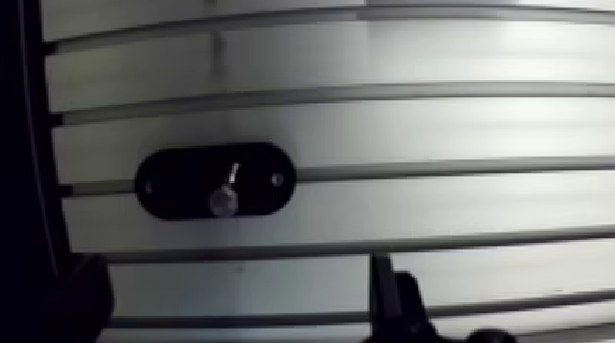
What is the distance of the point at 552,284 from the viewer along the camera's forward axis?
13.62 inches

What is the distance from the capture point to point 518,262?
344mm

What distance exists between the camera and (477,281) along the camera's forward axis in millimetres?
348

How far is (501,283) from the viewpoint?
34.7cm

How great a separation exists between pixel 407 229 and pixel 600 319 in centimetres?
17.0

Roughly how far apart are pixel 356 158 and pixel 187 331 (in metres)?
0.17

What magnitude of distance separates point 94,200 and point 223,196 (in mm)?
117

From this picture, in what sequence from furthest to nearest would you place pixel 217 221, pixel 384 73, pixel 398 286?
pixel 217 221 → pixel 384 73 → pixel 398 286

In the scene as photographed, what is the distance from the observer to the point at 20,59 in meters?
0.33

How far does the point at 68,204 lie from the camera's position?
0.35m

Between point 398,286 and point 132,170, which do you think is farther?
point 132,170

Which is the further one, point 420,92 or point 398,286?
point 420,92

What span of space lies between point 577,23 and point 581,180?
4.20 inches

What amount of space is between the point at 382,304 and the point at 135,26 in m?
0.27

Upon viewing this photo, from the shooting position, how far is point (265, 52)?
1.079ft

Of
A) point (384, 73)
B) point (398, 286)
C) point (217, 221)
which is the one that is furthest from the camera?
point (217, 221)

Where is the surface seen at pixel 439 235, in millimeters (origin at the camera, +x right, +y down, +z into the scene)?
(86, 41, 343)

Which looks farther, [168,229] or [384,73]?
[168,229]

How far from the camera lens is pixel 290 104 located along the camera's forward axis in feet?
1.10

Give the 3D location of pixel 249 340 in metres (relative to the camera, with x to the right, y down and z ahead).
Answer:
(-0.041, 0.118, 0.365)

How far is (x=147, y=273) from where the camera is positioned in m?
0.36

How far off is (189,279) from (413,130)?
0.18m

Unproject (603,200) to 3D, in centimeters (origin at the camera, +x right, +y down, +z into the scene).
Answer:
(20.4, 1.7, 33.4)
